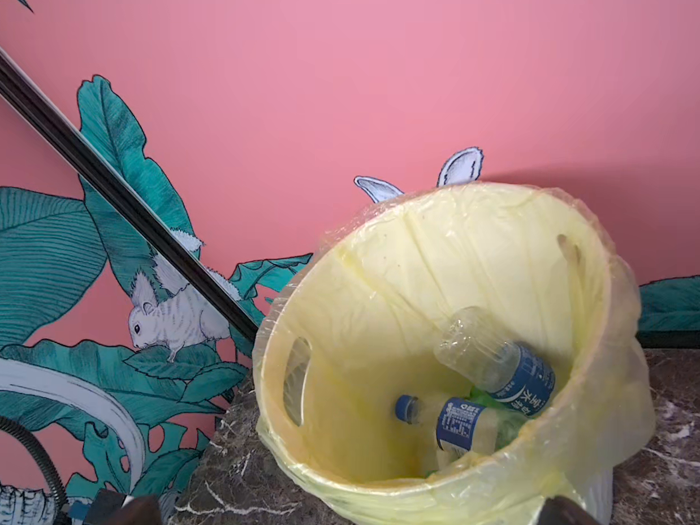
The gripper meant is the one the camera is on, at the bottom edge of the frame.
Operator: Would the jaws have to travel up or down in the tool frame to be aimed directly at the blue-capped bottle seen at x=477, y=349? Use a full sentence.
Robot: In the end effector's frame, pointing straight at the blue-capped bottle seen at x=477, y=349 requires the gripper to move down.
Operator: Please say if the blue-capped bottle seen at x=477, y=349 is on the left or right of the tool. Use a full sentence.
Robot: Relative to my fingers, the blue-capped bottle seen at x=477, y=349 is on my right.
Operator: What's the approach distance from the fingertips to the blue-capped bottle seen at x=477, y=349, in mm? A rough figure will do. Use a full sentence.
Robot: Depth-wise, along the approach, the blue-capped bottle seen at x=477, y=349 lies in front of the fingers by 273 mm.
